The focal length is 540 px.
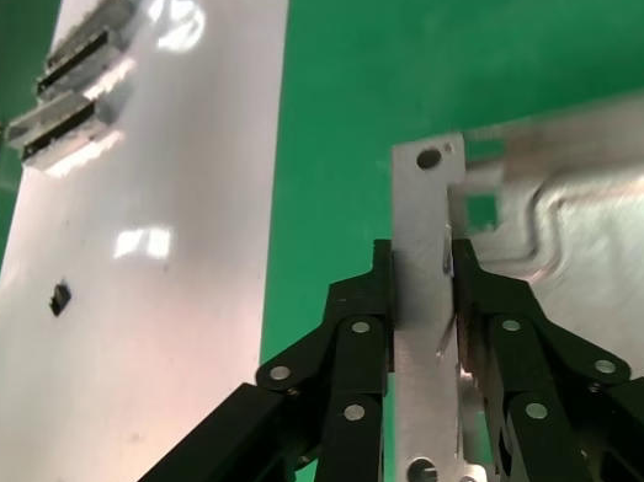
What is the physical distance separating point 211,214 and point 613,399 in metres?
0.388

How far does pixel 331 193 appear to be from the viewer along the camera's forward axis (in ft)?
0.808

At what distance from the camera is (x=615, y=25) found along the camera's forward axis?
192 millimetres

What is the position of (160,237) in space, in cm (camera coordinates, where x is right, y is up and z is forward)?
(-13.6, 0.3, 47.9)

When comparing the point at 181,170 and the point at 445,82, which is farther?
the point at 181,170

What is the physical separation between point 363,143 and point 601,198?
0.106 meters

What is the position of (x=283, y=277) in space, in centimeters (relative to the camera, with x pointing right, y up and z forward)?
(-1.7, -1.7, 24.8)

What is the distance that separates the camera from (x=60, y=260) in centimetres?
56.3

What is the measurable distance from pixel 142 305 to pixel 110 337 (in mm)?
45

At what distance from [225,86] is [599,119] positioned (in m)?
0.365

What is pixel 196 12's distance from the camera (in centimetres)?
54.6

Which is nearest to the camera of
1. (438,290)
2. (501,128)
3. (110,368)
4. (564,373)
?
(564,373)

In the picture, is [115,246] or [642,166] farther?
[115,246]

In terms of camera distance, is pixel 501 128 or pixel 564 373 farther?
pixel 501 128

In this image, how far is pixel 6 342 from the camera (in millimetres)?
583

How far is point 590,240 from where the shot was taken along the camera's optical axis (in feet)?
0.594

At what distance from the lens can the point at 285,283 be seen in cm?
24.7

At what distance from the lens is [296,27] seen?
292 mm

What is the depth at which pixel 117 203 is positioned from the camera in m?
0.530

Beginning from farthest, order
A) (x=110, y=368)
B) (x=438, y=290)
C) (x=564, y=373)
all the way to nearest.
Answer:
(x=110, y=368)
(x=438, y=290)
(x=564, y=373)

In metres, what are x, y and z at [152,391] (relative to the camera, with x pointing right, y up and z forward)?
(-0.131, -0.118, 0.434)

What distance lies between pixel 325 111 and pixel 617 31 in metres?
0.131

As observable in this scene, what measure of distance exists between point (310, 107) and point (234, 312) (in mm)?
190
